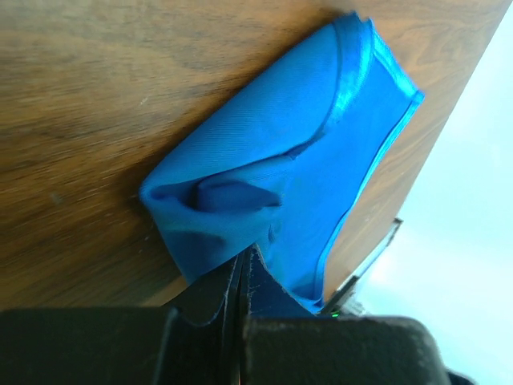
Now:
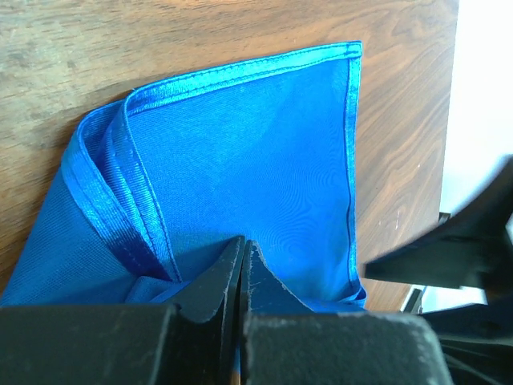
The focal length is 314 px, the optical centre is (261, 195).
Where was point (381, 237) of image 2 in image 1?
[354, 225]
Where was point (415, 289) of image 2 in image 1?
[353, 277]
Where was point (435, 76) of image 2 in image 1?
[447, 98]
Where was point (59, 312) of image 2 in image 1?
on the gripper
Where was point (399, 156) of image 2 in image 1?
[395, 160]
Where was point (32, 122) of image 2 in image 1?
[187, 38]
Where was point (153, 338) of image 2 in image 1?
on the gripper
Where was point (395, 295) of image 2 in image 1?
[340, 276]
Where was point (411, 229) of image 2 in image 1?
[373, 225]
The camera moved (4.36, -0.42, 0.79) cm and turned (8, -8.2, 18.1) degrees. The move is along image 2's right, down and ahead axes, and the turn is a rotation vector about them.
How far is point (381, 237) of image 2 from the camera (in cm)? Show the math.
In image 1: (354, 225)
Lens distortion: small
With the camera's turn undone = (354, 225) rotated by (-8, 8.2, -18.1) degrees = (419, 232)
Parallax in x = 419 - 381 = 38 px
Pixels from centre = 419 - 261 = 158 px
Depth = (focal length * move right - pixels from centre * move ahead) / parallax = (314 * 4.36 - 158 * 0.79) / 38 = (1369.04 - 124.82) / 38 = 1244.22 / 38 = 32.7 cm
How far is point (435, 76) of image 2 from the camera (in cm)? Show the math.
In image 1: (447, 98)
Lens distortion: small
With the camera's turn undone = (447, 98) rotated by (-8, 8.2, -18.1) degrees = (466, 75)
Parallax in x = 466 - 435 = 31 px
Pixels from centre = 466 - 261 = 205 px
Depth = (focal length * move right - pixels from centre * move ahead) / parallax = (314 * 4.36 - 205 * 0.79) / 31 = (1369.04 - 161.95) / 31 = 1207.09 / 31 = 38.9 cm
